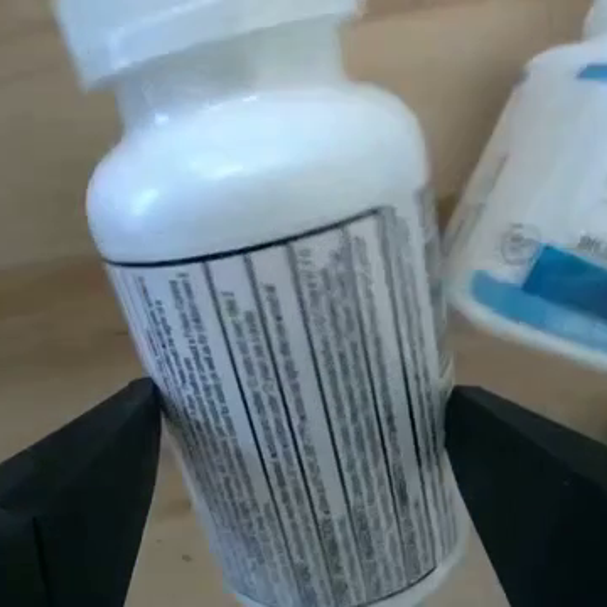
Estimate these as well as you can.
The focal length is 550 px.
<question>How far do the fingertips need to slide left or right to match up with the white pill bottle located at <275, 321> (m)?</question>
<answer>left 0.007 m</answer>
<question>Up or down relative to the camera picture to get the arm pointing at the white pill bottle located at <275, 321>?
[1] down
[2] up</question>
<answer>[2]</answer>
